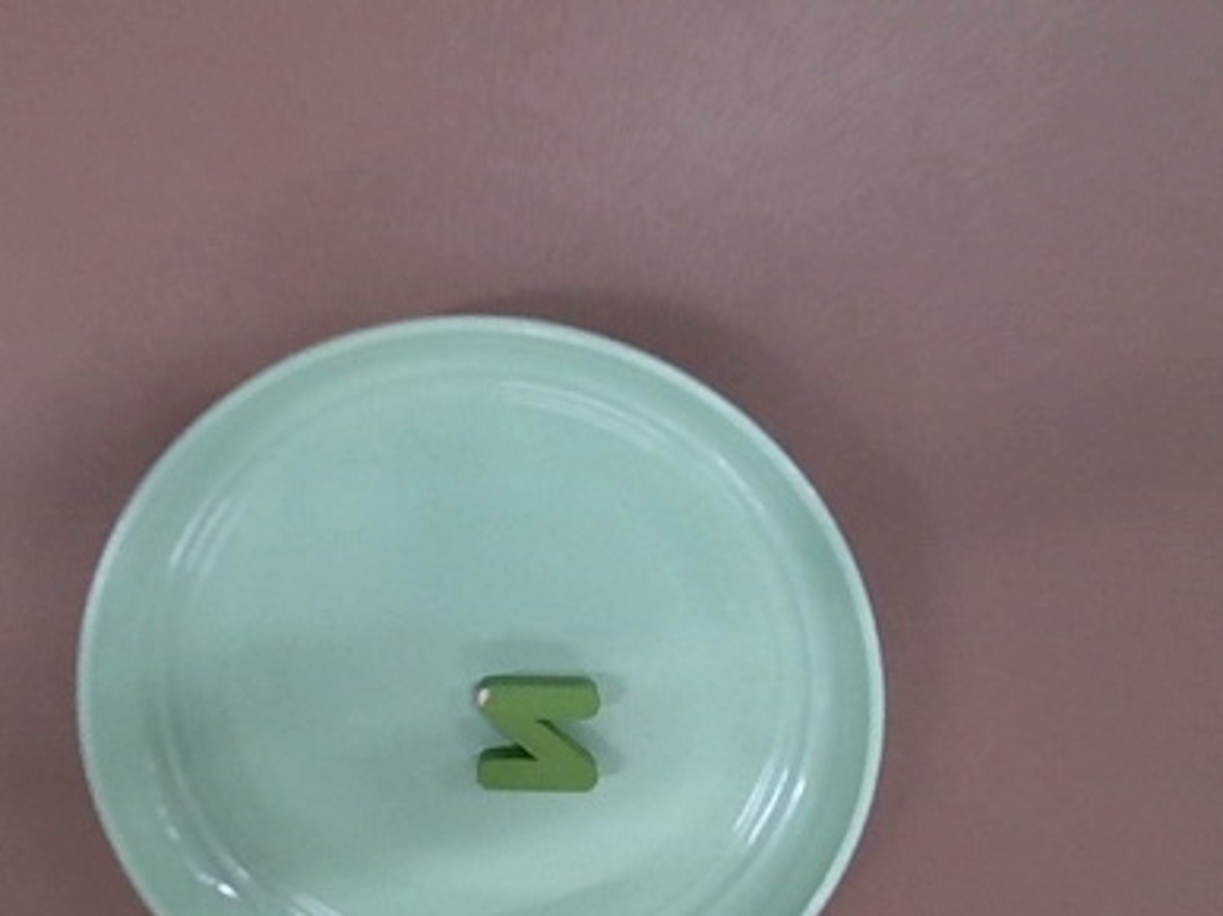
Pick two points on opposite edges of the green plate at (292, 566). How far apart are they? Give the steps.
True size ≈ 19.7 cm
Edges: (77, 698), (883, 698)
Size in pixels = 883 - 77 = 806 px
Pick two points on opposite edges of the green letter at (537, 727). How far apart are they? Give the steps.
True size ≈ 3.2 cm
Edges: (537, 674), (537, 791)
Size in pixels = 791 - 674 = 117 px
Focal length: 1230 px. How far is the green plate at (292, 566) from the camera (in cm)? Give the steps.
Depth = focal length · true size / size in pixels = 1230 · 19.7 / 806 = 30.1 cm
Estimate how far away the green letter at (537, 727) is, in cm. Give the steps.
Depth = focal length · true size / size in pixels = 1230 · 3.2 / 117 = 33.6 cm
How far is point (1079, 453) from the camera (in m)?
0.302
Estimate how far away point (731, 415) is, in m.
0.278
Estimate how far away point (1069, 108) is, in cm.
28.4
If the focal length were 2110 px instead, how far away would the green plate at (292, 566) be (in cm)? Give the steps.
Depth = focal length · true size / size in pixels = 2110 · 19.7 / 806 = 51.6 cm
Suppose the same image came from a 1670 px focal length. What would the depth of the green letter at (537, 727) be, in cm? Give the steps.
Depth = focal length · true size / size in pixels = 1670 · 3.2 / 117 = 45.7 cm
